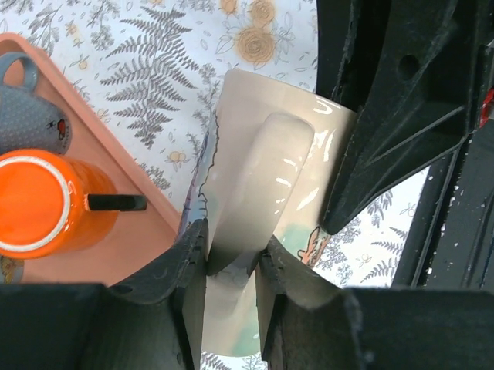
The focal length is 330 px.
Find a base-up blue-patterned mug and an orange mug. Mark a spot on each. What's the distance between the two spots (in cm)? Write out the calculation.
Base-up blue-patterned mug: pixel (4, 119), depth ≈ 24.6 cm
Orange mug: pixel (47, 203), depth ≈ 24.3 cm
Difference in the image plane ≈ 7.2 cm
Depth difference = 24.6 - 24.3 = 0.3 cm
Straight-line distance = √(difference in the image plane² + depth difference²) = √(7.2² + 0.3²) = 7.2 cm
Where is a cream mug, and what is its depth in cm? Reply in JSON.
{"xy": [279, 130], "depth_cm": 12.3}
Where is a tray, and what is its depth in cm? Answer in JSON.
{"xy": [140, 238], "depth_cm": 32.8}
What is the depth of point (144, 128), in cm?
35.3
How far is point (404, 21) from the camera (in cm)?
10.9
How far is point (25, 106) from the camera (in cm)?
26.4
